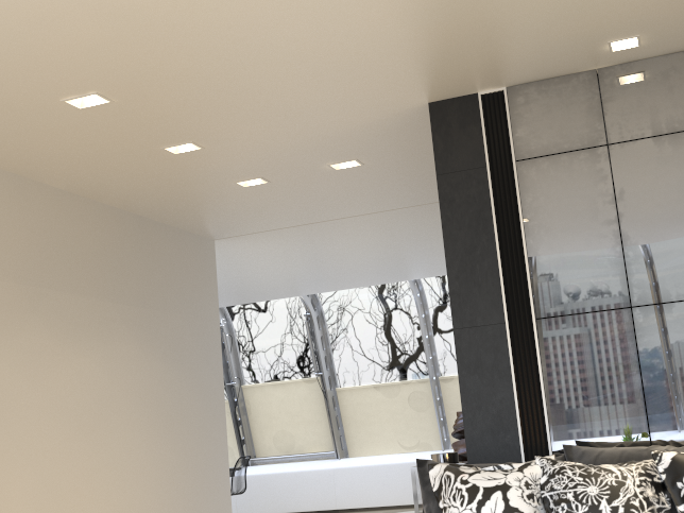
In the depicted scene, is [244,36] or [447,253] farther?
[447,253]

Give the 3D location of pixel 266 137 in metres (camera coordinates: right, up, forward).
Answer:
(-0.46, 0.73, 5.76)

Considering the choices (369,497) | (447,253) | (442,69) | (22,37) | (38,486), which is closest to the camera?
(22,37)

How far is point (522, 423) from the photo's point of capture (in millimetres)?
4958

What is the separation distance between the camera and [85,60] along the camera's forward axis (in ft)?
14.5

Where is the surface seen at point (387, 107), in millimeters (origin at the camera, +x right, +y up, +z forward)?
(260, 856, 5419)

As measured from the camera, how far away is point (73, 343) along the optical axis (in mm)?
6369

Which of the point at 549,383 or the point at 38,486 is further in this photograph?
the point at 38,486

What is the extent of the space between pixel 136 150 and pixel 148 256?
5.82ft

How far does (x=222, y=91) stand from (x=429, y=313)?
27.9 feet

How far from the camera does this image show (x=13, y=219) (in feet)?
19.6

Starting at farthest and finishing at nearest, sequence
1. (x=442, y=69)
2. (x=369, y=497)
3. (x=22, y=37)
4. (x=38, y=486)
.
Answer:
(x=369, y=497), (x=38, y=486), (x=442, y=69), (x=22, y=37)

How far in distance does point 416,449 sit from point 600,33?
9563 mm

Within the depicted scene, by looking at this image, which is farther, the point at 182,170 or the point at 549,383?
the point at 182,170

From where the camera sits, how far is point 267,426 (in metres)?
14.0

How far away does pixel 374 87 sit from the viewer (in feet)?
16.7

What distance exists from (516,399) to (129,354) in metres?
3.20

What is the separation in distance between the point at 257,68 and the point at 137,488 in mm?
3528

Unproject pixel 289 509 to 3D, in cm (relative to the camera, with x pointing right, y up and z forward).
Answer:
(-74, -358, 1337)

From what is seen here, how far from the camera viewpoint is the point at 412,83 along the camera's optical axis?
16.6ft

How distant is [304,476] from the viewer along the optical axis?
13.4 m

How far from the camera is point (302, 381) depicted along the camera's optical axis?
13.8 meters

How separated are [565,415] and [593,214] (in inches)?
42.2
